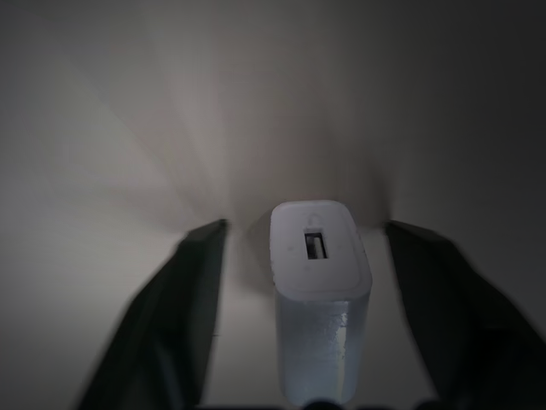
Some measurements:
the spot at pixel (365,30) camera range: 7 cm.
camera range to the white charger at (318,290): 8 cm.
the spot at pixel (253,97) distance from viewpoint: 8 cm.
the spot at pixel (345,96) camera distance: 8 cm.
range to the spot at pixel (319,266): 9 cm.
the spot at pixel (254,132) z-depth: 9 cm.
